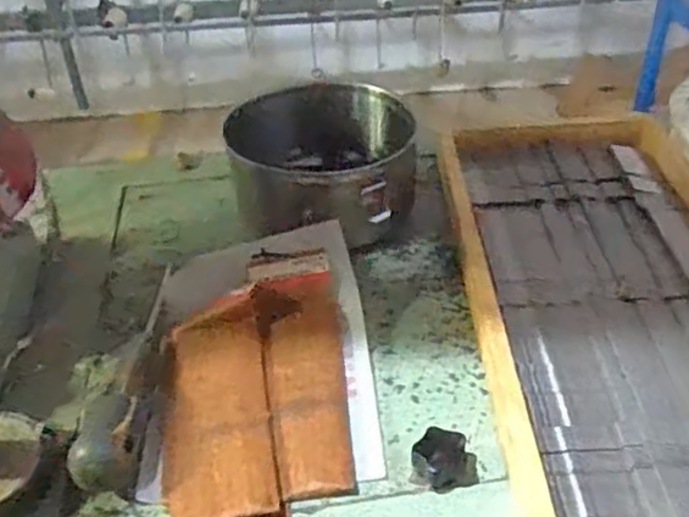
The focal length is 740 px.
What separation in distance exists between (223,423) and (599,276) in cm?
27.6

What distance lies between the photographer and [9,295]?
0.50m

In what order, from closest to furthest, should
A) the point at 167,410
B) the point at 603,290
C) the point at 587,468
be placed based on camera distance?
1. the point at 587,468
2. the point at 167,410
3. the point at 603,290

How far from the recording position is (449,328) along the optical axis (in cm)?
49.4

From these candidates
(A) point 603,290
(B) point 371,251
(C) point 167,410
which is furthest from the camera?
(B) point 371,251

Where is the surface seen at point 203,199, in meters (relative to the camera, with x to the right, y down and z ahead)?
(-0.123, -0.051, 0.664)

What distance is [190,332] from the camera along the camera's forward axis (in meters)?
0.48

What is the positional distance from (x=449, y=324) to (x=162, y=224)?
26.4 centimetres

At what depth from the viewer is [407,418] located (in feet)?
1.41

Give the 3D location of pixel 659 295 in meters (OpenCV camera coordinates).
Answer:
(0.215, 0.025, 0.492)

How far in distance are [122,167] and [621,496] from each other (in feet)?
1.79

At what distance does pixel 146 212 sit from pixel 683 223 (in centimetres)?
43.5

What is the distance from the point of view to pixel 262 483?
38.7 cm

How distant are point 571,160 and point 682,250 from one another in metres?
0.15

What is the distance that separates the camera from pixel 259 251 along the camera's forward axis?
502mm

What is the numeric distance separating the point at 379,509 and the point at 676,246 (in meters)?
0.31

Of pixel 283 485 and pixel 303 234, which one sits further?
pixel 303 234

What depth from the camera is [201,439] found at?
41.2cm

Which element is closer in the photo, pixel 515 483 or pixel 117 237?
pixel 515 483

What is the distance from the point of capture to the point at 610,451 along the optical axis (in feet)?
1.27

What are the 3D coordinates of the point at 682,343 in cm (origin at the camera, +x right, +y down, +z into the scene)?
(21.5, 5.4, 45.4)

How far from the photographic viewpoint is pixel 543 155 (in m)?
0.65

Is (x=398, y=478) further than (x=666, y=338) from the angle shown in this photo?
No
